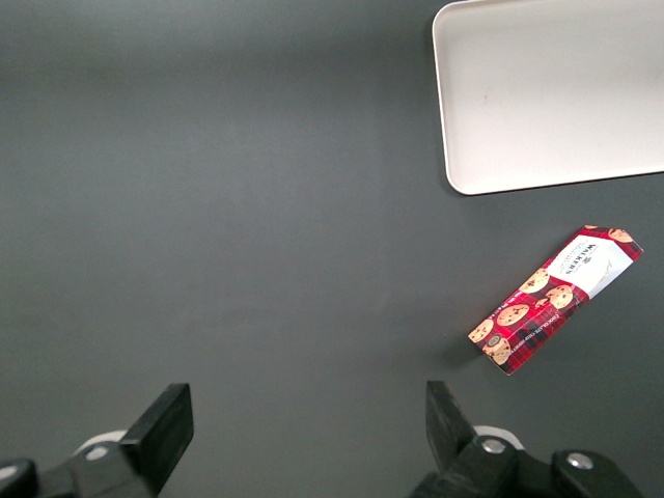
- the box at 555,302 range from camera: 51.0 centimeters
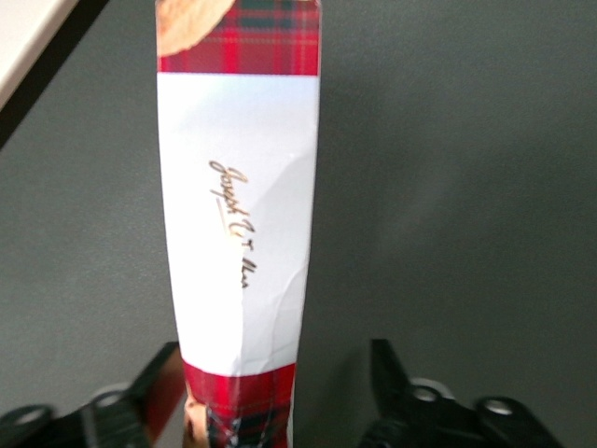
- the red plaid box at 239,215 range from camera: 7.9 centimeters
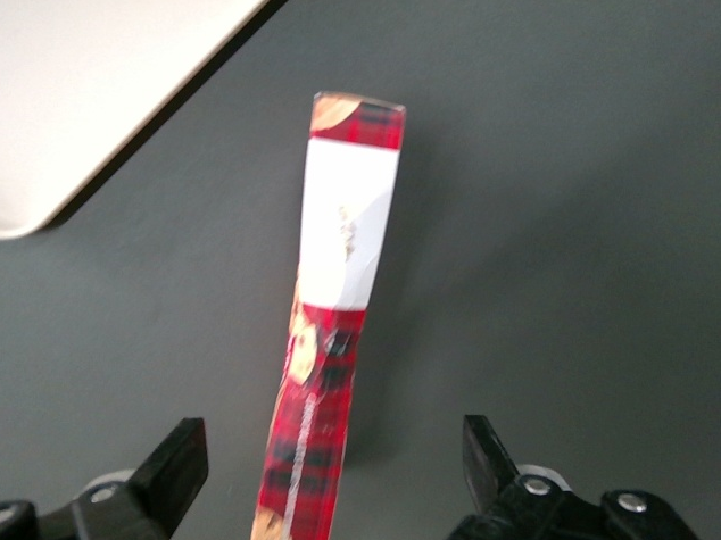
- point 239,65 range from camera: 26.0 centimeters
